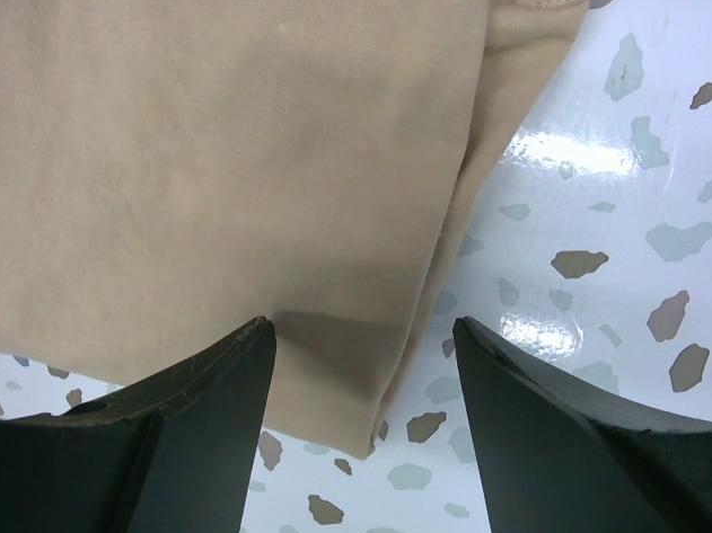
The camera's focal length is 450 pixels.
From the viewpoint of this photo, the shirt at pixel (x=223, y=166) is 15 cm away.
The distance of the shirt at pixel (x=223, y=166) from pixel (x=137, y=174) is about 3 cm.
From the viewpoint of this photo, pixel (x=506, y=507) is 10 cm away.
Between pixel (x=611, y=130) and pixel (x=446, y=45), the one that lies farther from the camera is pixel (x=611, y=130).
